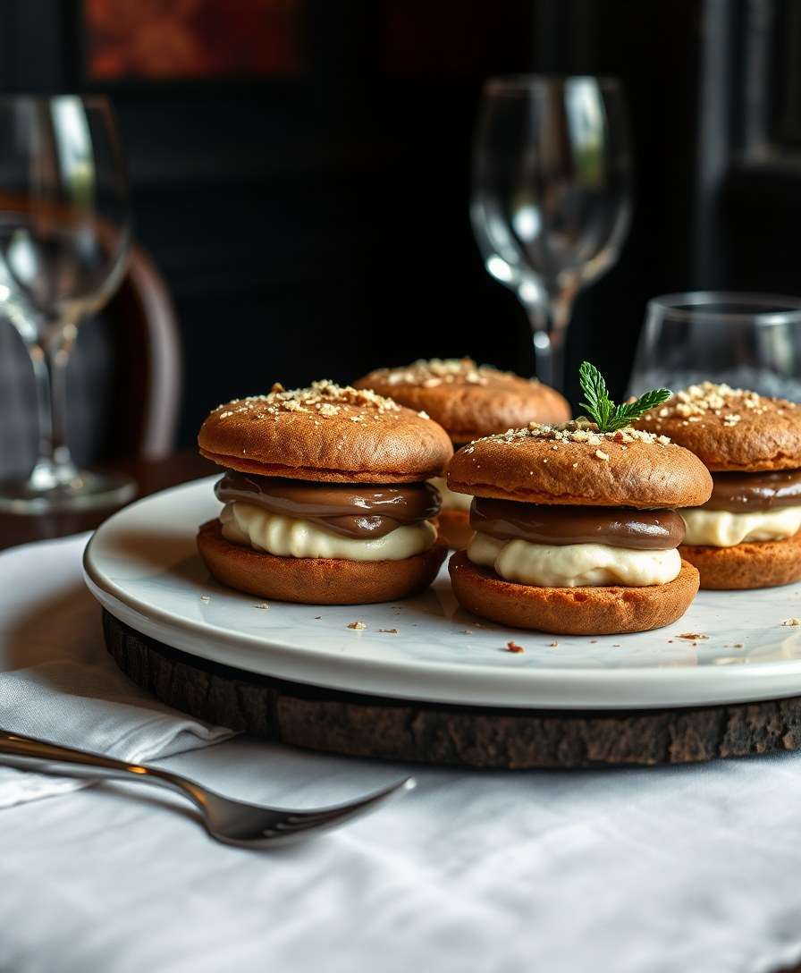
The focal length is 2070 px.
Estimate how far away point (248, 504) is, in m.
0.659
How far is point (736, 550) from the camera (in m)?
0.669
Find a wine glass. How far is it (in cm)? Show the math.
Position in the image: (549, 195)
Endpoints: (546, 382), (552, 78)
Apparent span = sqrt((552 - 546)^2 + (382 - 78)^2) = 304 px
Actual span ≈ 13.2 cm
Depth = focal length * actual span / apparent span = 2070 * 13.2 / 304 = 89.9 cm
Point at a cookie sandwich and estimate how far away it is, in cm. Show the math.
Position in the image: (577, 522)
Endpoints: (451, 579), (704, 466)
Apparent span = sqrt((704 - 451)^2 + (579 - 466)^2) = 277 px
Actual span ≈ 8.3 cm
Depth = focal length * actual span / apparent span = 2070 * 8.3 / 277 = 62.0 cm
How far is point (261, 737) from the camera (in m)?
0.586
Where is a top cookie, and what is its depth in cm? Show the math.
Position in the image: (581, 468)
Endpoints: (451, 462), (710, 476)
Apparent span = sqrt((710 - 451)^2 + (476 - 462)^2) = 259 px
Actual span ≈ 7.7 cm
Depth = focal length * actual span / apparent span = 2070 * 7.7 / 259 = 61.5 cm
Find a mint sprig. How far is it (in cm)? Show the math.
Position in the image: (608, 407)
Endpoints: (581, 390), (660, 404)
Apparent span = sqrt((660 - 581)^2 + (404 - 390)^2) = 80 px
Actual span ≈ 2.5 cm
Depth = focal length * actual span / apparent span = 2070 * 2.5 / 80 = 64.7 cm
